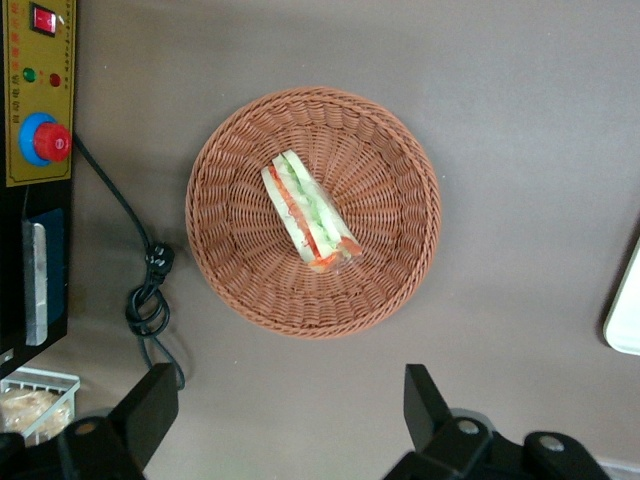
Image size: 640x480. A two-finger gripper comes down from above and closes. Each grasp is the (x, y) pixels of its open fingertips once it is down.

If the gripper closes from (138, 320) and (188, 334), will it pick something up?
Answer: No

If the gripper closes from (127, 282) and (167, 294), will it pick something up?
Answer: Yes

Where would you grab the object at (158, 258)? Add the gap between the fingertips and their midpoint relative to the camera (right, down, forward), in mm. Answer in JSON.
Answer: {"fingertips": [[124, 282], [176, 298]], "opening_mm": 75, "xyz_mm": [-240, 64, 539]}

